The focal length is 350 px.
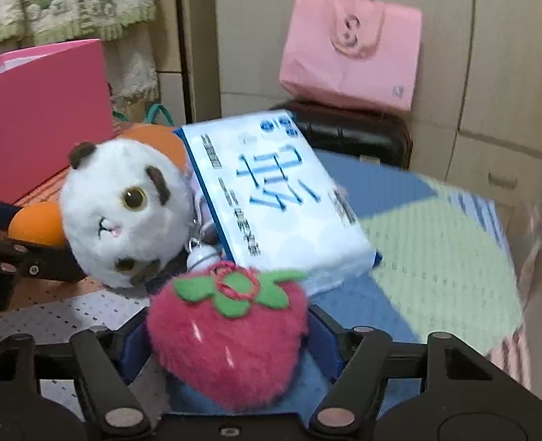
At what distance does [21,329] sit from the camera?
148mm

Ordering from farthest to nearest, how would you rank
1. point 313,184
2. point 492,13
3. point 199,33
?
point 199,33 > point 492,13 > point 313,184

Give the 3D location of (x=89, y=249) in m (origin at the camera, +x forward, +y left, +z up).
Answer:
(0.150, 0.084, -0.013)

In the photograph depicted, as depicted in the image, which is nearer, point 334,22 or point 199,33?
point 334,22

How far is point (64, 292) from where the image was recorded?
173 millimetres

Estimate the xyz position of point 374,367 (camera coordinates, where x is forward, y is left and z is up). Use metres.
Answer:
(0.078, -0.025, -0.034)

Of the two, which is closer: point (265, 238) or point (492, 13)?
point (265, 238)

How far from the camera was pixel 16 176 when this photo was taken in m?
0.242

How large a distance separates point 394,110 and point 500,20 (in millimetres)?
411

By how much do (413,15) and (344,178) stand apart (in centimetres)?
64.2

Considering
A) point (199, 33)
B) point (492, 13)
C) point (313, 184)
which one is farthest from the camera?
point (199, 33)

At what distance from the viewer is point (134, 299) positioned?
174 mm

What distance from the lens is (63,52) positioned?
9.96 inches

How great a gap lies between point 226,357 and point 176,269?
9.7 centimetres

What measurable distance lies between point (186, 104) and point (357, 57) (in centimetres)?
44.3

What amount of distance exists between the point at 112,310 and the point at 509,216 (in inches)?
44.10

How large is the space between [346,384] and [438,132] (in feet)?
3.188

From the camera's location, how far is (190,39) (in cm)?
108.7

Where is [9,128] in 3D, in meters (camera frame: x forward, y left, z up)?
(0.223, 0.205, 0.077)

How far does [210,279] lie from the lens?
4.98 inches

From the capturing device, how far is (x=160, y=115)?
1.269 metres

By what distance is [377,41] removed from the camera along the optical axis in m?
0.719

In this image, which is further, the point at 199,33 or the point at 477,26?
the point at 199,33
